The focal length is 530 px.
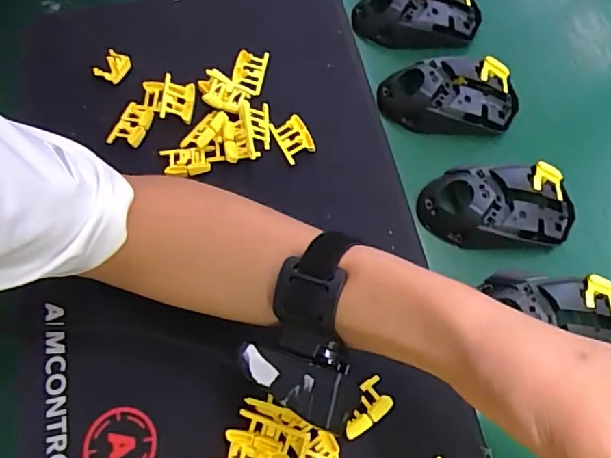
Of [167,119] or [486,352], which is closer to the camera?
[486,352]

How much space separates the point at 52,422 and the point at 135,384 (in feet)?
0.188

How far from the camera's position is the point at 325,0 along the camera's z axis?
49.7 cm

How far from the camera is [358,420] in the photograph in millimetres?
340

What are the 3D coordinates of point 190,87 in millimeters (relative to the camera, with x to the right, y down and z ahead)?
(-98, -121, 456)

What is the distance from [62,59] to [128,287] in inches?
10.12

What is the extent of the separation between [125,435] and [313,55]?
33.9 cm

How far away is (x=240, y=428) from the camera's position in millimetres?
342

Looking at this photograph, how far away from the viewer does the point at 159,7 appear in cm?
49.8

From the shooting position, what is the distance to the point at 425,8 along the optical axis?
484 millimetres

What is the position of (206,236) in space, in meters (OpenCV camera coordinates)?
(-0.056, 0.005, 0.305)

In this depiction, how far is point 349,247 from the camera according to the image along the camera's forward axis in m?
0.283

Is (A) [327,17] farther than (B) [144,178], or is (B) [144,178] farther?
(A) [327,17]

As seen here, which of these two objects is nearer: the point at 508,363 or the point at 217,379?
the point at 508,363

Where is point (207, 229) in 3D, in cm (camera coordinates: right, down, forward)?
(-5.6, 0.0, 30.6)

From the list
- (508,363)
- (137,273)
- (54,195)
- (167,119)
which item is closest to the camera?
(508,363)

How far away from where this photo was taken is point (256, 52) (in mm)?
474

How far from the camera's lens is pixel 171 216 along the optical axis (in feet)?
1.024

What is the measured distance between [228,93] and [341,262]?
0.236m

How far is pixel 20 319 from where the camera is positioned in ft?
1.253

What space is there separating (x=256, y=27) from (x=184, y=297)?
10.76 inches

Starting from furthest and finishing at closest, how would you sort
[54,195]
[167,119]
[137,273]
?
1. [167,119]
2. [137,273]
3. [54,195]

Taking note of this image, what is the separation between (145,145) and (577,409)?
366 millimetres
